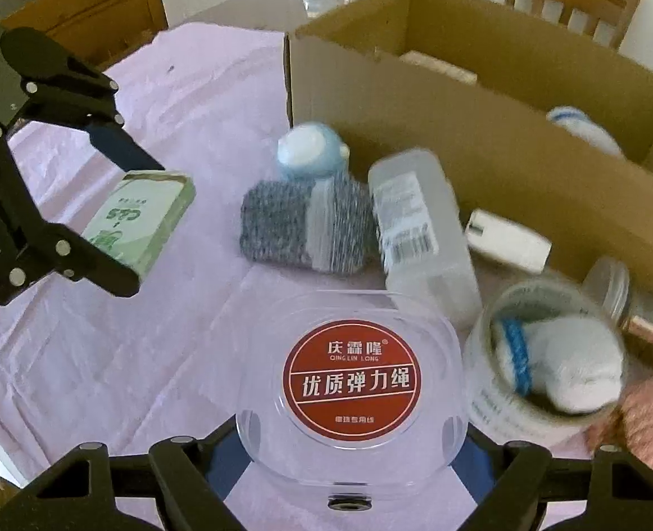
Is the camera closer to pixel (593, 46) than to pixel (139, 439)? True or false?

false

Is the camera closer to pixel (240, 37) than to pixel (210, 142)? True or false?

false

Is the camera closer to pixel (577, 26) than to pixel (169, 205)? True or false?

false

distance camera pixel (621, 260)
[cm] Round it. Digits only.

21

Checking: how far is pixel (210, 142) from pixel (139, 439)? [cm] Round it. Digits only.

24

